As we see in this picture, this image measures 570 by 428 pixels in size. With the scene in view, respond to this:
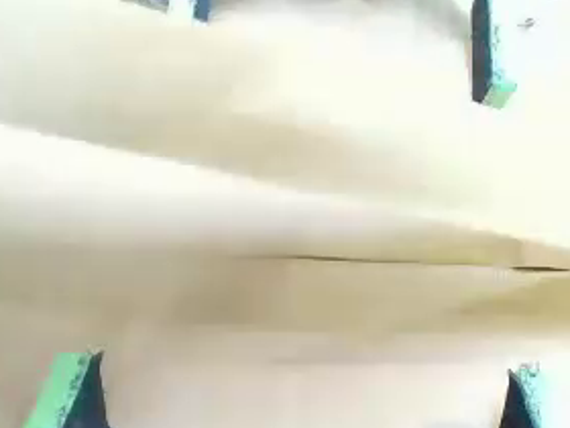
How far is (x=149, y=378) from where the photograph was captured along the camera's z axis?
0.867 ft

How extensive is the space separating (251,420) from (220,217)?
0.092 meters

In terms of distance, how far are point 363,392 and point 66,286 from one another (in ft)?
0.405

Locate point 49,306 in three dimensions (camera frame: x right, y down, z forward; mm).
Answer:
(-92, 37, 280)

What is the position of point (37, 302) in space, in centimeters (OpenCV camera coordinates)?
(-9.8, 3.5, 28.1)

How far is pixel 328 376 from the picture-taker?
27.2 centimetres

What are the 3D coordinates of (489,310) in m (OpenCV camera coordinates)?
(0.082, 0.039, 0.289)

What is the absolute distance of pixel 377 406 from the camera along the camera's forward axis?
0.264 metres

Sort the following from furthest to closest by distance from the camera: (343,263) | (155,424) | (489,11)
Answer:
(343,263), (155,424), (489,11)

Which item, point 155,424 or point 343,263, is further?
point 343,263

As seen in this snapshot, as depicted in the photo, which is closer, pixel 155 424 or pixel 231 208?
pixel 155 424

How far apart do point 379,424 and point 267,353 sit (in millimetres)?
50

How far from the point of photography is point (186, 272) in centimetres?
29.4

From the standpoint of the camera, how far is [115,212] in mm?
310

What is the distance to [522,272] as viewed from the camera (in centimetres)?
30.2

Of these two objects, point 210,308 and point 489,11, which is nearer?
point 489,11

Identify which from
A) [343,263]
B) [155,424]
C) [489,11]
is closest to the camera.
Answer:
[489,11]

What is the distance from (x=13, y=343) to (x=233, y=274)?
0.300 ft

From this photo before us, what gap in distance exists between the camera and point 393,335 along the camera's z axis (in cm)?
28.2

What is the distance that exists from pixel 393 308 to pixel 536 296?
0.201 ft

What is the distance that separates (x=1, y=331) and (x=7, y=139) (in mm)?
105

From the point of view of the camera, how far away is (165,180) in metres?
0.323

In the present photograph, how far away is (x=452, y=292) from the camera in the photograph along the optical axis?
0.293 meters
